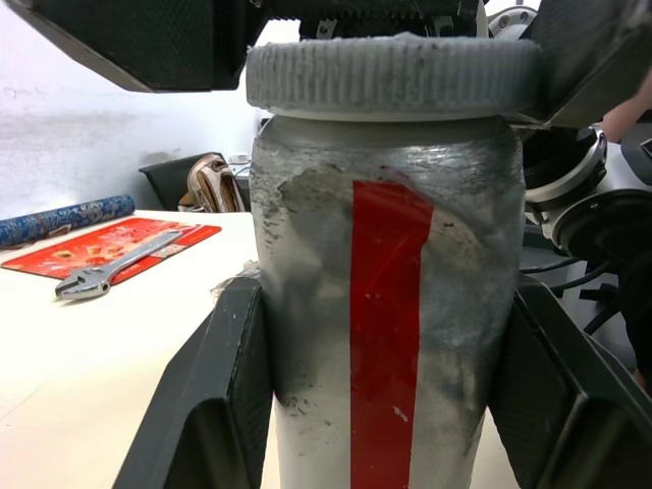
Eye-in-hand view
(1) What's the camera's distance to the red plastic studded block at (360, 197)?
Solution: not in frame
